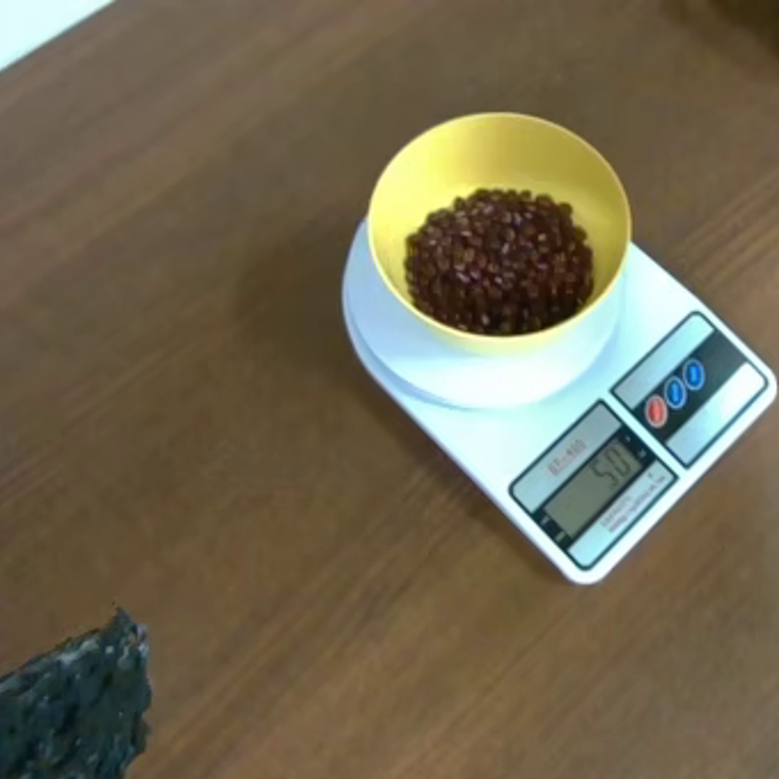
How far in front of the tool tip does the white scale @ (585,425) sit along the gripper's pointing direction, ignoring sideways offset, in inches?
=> 10.3 inches from the fingertips.
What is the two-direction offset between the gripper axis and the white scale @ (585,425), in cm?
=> It's 4.1 centimetres right and 9.8 centimetres down.
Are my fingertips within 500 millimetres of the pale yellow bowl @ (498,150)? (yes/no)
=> yes
